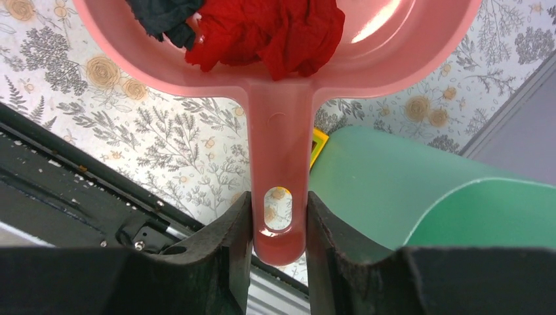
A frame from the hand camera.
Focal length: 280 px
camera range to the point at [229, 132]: 406 millimeters
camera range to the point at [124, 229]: 428 millimeters
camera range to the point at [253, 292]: 494 millimeters
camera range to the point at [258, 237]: 130 millimeters
